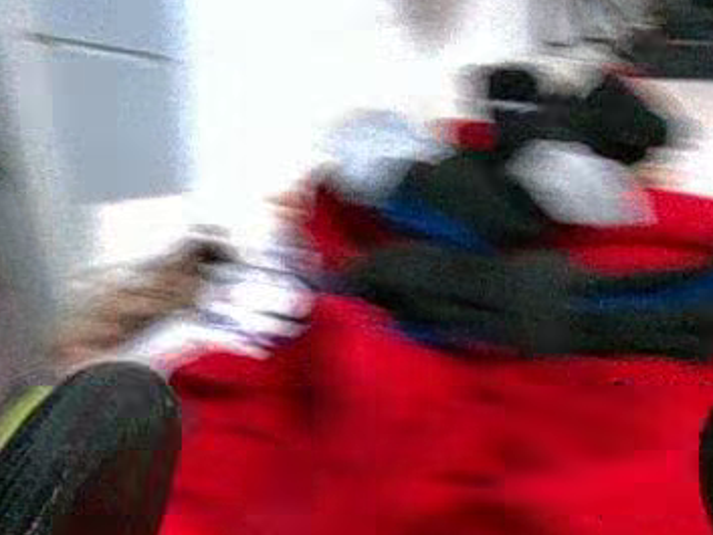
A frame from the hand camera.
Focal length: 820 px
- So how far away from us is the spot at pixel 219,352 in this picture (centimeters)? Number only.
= 28.6
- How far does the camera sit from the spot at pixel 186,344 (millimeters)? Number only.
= 320
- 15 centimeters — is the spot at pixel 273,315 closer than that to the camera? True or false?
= false
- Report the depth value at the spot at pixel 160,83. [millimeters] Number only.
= 520
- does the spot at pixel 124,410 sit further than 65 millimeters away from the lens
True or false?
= true
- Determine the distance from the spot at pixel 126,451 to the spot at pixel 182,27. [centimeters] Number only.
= 45.5
